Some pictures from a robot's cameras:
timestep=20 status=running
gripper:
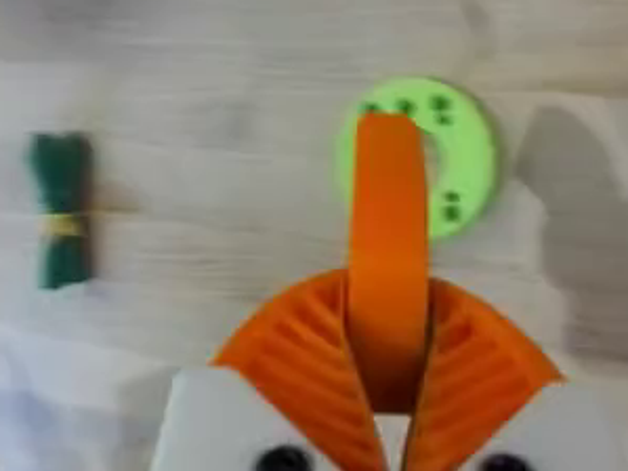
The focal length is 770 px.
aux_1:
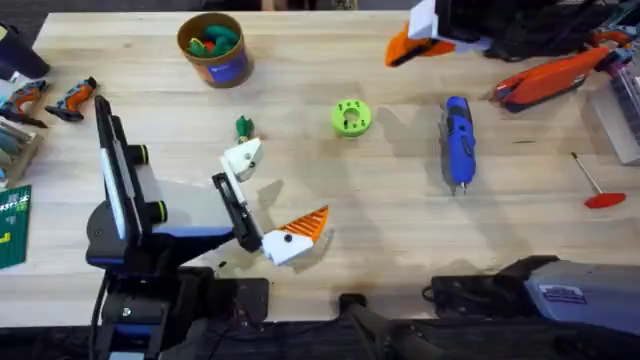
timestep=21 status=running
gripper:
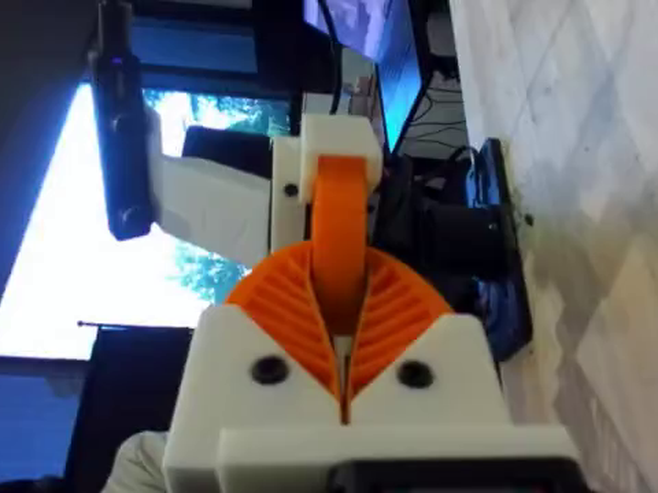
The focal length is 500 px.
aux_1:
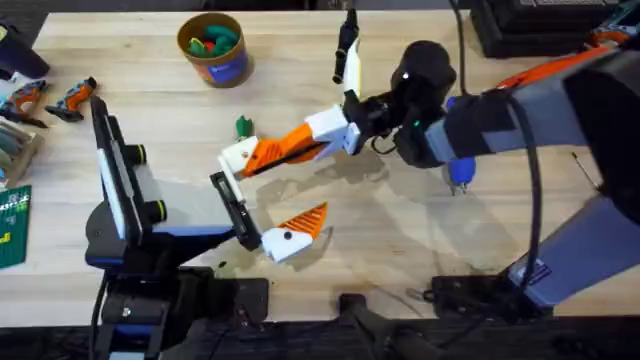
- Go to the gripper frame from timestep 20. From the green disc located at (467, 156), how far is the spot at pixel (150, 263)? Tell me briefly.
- Close to 22.3 centimeters.
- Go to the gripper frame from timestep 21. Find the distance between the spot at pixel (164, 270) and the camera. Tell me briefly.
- Somewhere near 250.6 centimeters.
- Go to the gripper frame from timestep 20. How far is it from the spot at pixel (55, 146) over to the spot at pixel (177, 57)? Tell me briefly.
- Roughly 9.6 centimeters in a straight line.
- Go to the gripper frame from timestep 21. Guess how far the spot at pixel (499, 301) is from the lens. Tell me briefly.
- Roughly 42.2 centimeters.
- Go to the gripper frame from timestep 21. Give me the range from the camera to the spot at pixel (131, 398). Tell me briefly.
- The depth is 171.4 centimeters.
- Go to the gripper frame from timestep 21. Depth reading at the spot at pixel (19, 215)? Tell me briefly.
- Depth: 246.5 centimeters.
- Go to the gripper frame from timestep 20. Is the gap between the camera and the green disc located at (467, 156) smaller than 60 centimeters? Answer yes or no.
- yes
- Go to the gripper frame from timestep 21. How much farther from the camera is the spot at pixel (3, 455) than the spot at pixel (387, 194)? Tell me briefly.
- By about 167.9 centimeters.
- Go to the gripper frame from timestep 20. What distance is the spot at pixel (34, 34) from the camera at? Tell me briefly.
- Roughly 52.4 centimeters.
